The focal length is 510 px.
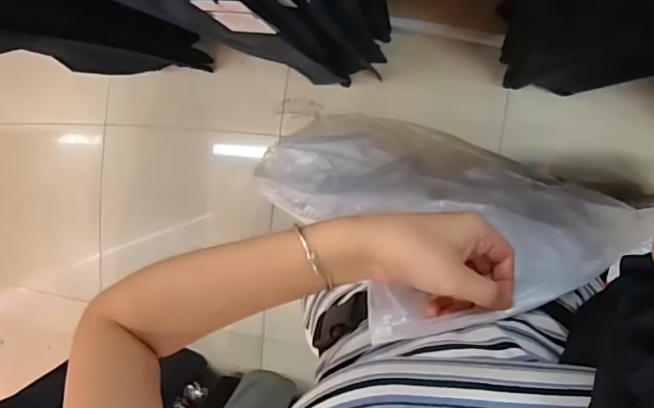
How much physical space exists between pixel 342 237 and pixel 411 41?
1139 mm

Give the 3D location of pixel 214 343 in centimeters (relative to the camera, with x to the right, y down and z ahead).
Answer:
(-37.7, 44.4, 160.4)

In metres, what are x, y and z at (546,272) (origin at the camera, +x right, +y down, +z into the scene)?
(0.173, 0.052, 0.375)

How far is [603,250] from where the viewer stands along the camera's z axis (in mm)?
405

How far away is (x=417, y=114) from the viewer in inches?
54.81

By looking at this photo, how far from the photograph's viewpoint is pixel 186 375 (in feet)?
4.832

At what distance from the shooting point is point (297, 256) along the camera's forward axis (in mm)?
328

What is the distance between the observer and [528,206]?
48.3cm

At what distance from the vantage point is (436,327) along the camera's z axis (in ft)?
1.099

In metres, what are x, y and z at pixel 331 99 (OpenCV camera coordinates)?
(0.010, -0.295, 1.427)

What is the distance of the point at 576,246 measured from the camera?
408 mm

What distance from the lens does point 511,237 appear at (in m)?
0.407

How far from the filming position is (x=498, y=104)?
1.324 m

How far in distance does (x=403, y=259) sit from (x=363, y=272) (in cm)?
2.9
